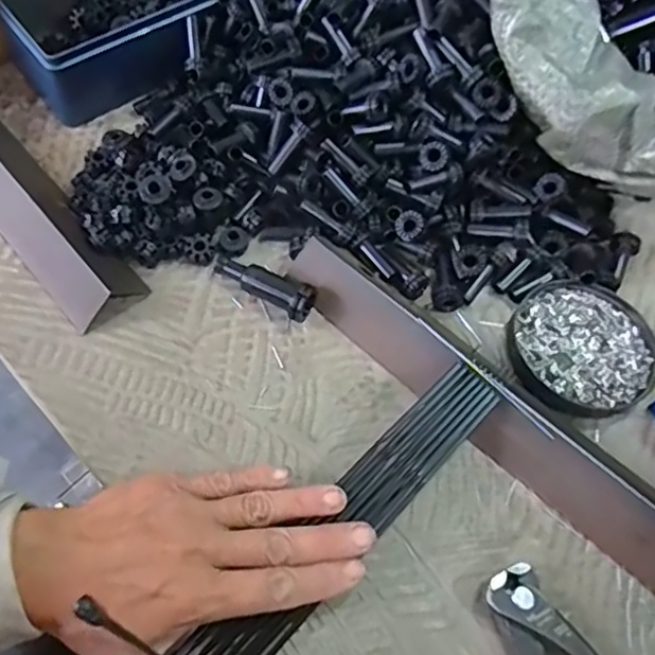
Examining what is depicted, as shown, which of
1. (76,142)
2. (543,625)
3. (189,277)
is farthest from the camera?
(76,142)

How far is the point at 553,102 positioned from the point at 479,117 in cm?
4.6

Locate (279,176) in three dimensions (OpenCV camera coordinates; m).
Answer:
(-0.034, -0.102, 0.428)

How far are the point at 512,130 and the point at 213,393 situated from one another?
0.26 meters

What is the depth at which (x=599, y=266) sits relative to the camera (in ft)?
1.45

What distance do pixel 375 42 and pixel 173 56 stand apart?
0.514 ft

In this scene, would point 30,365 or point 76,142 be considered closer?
point 30,365

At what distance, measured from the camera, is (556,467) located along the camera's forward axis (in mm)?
364

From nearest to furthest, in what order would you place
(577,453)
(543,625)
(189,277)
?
(543,625)
(577,453)
(189,277)

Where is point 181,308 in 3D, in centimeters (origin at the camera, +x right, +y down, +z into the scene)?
(-9.3, -1.2, 39.8)

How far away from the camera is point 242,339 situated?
1.288ft

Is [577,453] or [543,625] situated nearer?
[543,625]

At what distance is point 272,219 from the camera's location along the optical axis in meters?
0.43

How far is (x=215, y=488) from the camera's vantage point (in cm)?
33.0

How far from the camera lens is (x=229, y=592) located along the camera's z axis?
29.7 cm

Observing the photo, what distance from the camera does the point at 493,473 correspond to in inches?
14.68

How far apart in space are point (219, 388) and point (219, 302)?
2.31 inches

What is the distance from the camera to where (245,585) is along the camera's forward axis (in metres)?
0.30

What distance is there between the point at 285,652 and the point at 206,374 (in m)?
0.15

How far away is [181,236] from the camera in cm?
40.7

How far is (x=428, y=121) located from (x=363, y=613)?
291mm

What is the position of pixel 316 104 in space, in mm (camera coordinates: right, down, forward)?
(-9, -151, 431)

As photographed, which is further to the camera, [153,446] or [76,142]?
[76,142]
